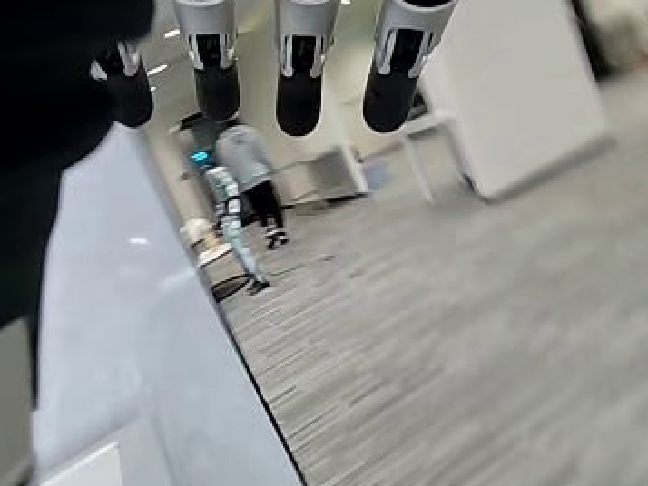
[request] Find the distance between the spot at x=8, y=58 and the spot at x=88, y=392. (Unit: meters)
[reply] 0.528 meters.
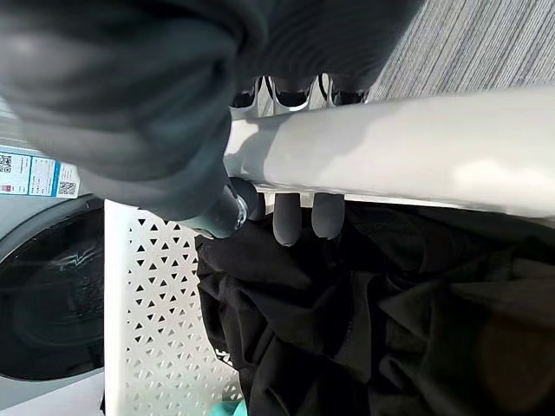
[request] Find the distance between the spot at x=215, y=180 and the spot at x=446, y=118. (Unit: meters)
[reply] 0.058 meters.
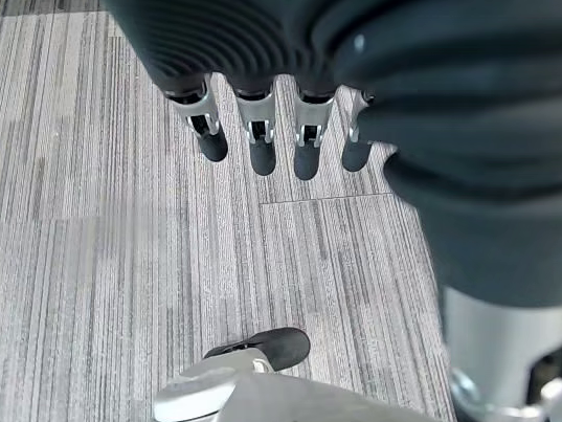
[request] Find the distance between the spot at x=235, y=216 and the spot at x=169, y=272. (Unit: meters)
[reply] 0.156 meters.
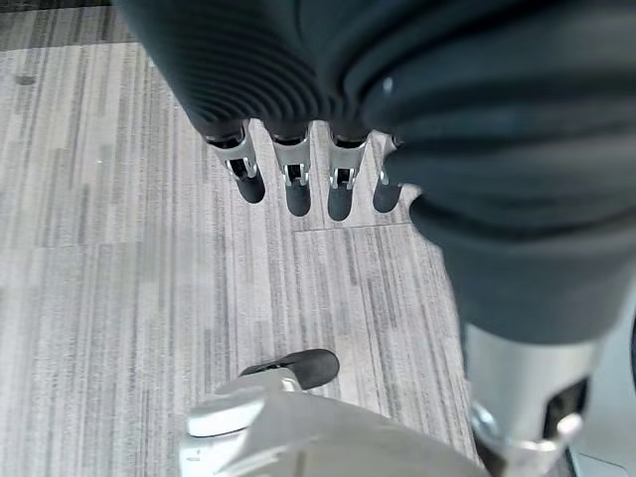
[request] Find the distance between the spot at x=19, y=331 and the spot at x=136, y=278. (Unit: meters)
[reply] 0.216 meters.
